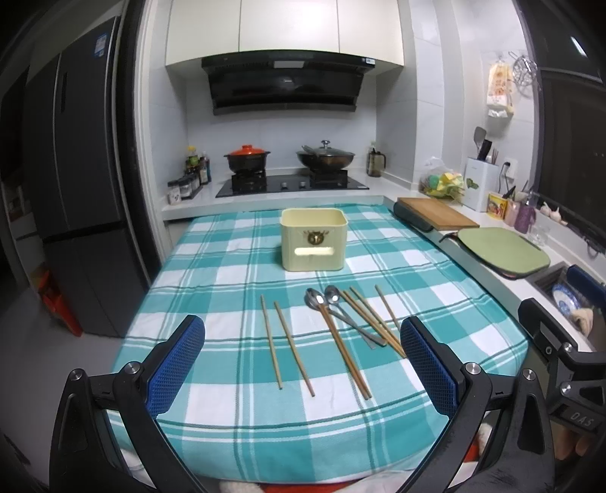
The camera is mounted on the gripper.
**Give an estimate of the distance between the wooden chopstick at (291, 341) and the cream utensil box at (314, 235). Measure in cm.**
That's roughly 25.1 centimetres.

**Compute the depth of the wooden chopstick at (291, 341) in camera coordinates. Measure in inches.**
Roughly 15.5 inches.

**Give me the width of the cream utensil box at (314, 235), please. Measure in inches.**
Just about 6.0 inches.

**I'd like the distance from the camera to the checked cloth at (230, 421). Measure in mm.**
Around 250 millimetres.

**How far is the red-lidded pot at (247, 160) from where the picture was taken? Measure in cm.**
About 109.2 centimetres from the camera.

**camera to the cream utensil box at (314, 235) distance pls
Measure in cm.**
It's roughly 54.2 centimetres from the lens.

